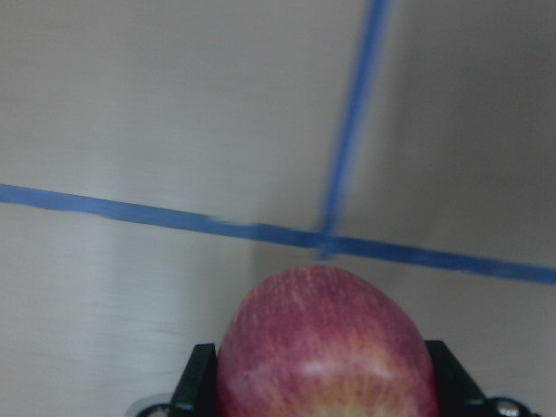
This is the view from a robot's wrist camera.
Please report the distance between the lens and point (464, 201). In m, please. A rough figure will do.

0.24 meters or so.

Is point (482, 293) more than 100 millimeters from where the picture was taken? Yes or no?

Yes

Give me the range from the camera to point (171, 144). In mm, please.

The camera is 228 millimeters from point (171, 144).

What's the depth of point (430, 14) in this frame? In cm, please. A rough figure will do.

Point (430, 14) sits about 22 centimeters away.

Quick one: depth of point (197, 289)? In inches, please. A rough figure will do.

Approximately 9 inches.

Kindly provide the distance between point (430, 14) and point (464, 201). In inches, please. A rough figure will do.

Estimated: 4 inches.

